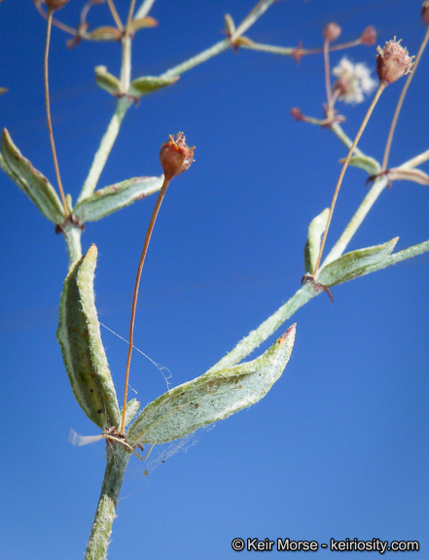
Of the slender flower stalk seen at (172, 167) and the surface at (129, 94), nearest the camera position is the slender flower stalk seen at (172, 167).
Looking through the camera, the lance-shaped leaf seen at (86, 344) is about 5.2 centimetres away.
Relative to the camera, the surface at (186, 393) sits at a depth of 4.9 centimetres.
